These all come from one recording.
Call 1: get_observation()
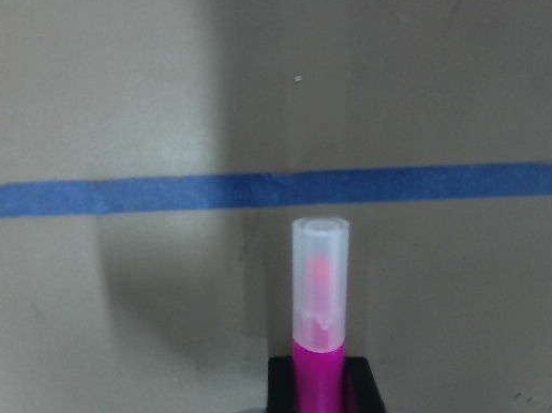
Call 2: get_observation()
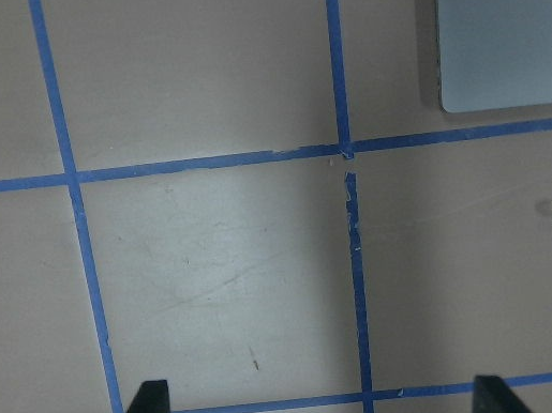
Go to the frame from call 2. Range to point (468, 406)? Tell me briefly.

Approximately 18.9 inches.

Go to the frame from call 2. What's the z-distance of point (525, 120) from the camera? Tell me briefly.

Roughly 16.7 inches.

